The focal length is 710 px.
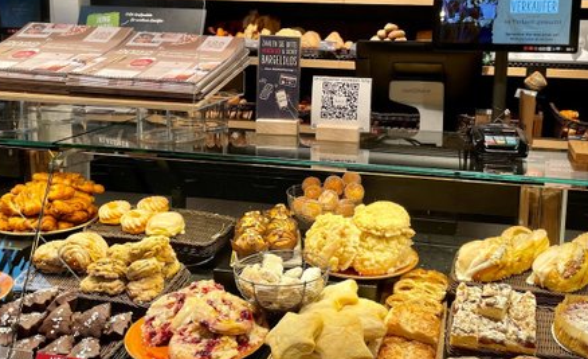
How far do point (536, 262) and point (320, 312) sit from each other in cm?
62

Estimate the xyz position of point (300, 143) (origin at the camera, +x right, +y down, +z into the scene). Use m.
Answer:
(0.02, -0.10, 1.90)

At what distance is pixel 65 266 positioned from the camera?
6.39 feet

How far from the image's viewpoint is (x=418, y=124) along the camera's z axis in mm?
3160

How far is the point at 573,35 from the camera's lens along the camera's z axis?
180 cm

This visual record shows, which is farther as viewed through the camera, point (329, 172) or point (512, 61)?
point (512, 61)

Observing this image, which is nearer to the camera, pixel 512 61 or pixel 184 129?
pixel 184 129

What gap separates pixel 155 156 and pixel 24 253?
628mm

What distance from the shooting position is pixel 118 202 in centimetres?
219

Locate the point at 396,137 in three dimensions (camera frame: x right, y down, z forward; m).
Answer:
(0.31, -0.12, 2.08)

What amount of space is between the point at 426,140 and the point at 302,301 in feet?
2.21

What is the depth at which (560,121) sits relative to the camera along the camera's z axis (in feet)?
13.2

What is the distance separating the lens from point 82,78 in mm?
1965

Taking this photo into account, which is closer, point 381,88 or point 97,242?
point 97,242

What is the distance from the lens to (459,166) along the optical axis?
164 centimetres

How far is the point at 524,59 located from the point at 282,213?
298 centimetres

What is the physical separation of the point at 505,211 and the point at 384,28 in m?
3.21

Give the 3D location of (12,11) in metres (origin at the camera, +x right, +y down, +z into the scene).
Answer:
(-0.89, -0.53, 2.32)

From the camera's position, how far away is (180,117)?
208 cm

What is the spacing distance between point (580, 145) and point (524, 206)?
239mm

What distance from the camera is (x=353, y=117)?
204 centimetres

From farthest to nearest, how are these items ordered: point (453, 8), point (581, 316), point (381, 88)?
point (381, 88) > point (453, 8) > point (581, 316)

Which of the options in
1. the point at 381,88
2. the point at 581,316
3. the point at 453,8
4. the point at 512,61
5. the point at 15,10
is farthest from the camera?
the point at 512,61
